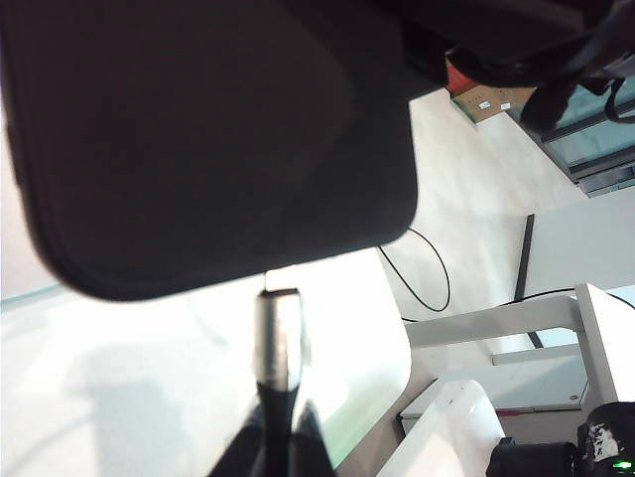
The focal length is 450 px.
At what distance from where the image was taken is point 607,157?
412.8 cm

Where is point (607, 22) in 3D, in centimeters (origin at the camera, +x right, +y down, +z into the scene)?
(6.5, -5.0, 10.3)

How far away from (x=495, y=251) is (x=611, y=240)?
2.393 feet

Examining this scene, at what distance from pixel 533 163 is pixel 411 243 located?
2.688 m

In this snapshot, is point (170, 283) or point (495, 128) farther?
point (495, 128)

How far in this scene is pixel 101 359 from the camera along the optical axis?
239 millimetres

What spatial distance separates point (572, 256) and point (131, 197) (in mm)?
3116

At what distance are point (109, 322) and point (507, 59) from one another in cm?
22.8

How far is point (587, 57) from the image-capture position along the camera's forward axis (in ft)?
0.474

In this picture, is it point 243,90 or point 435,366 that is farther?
point 435,366

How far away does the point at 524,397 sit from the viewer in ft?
4.951

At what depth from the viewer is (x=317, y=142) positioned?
9.0 cm

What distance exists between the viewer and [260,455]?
0.083 m

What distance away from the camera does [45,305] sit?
22.4 centimetres

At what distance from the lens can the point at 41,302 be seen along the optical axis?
222 millimetres

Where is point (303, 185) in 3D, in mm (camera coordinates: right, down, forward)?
(-4, -11, 87)
